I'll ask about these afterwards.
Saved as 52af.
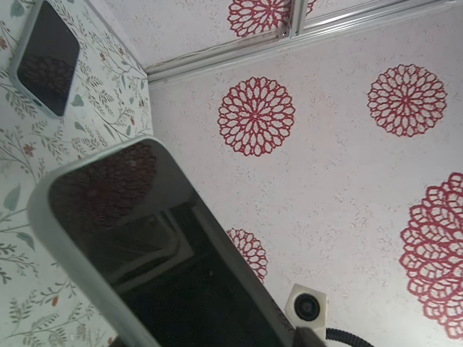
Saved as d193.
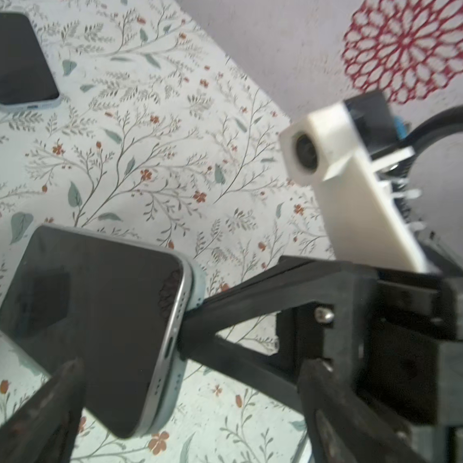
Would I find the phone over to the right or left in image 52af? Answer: left
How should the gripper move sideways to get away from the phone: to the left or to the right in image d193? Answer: right
